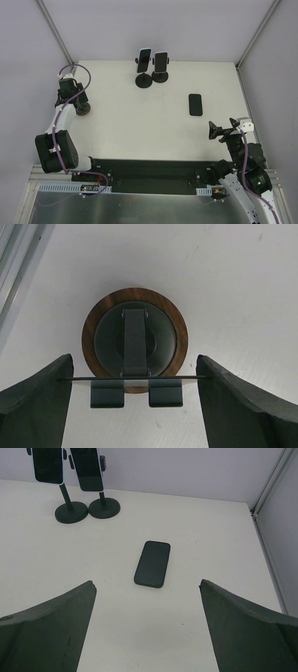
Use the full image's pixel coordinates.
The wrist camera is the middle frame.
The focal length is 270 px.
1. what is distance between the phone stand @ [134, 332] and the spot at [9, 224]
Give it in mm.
~225 mm
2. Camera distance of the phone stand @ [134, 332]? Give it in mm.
~189 mm
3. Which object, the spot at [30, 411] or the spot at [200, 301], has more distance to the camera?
the spot at [200, 301]
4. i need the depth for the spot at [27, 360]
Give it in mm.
~270 mm
